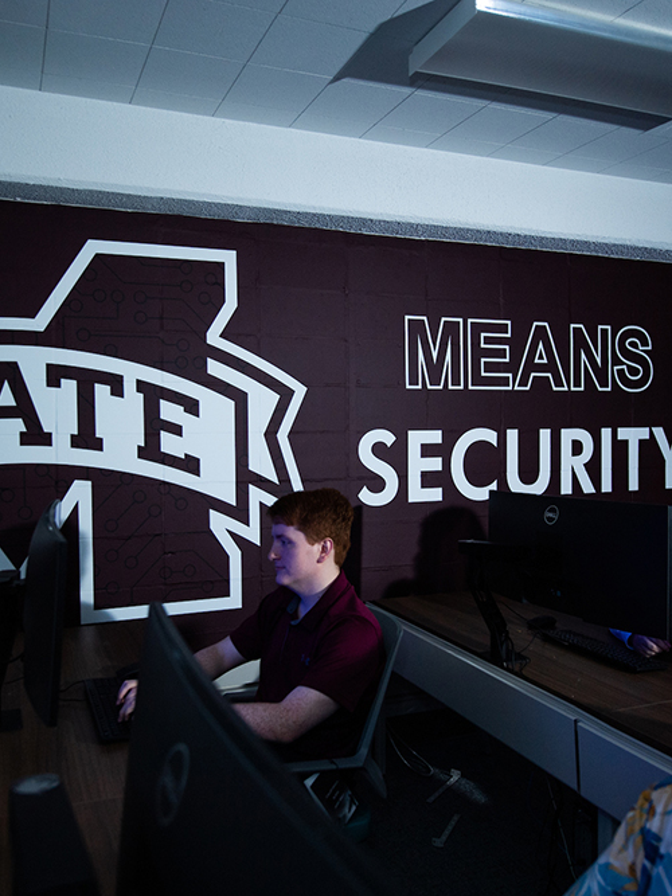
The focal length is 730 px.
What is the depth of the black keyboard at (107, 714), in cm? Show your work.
Endpoints: (103, 678), (112, 743)
Real size ≈ 17.3 cm
Size in the image = √((112 − 103)² + (743 − 678)²) = 66 px
Distance = focal length × real size ÷ size in the image = 730 × 17.3 ÷ 66 = 191.3 cm
